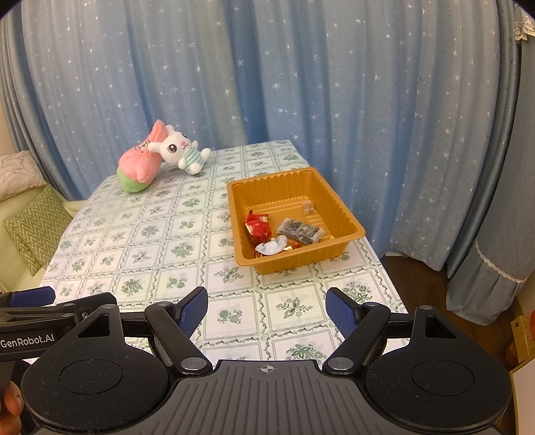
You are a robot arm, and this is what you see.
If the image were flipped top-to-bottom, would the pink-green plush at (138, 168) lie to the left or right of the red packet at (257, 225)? Left.
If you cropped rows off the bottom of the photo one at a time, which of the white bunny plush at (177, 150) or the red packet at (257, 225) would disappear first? The red packet.
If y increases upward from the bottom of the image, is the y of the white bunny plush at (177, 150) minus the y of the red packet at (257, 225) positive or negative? Positive.
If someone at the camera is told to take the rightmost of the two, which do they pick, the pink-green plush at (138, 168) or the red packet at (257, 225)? The red packet.
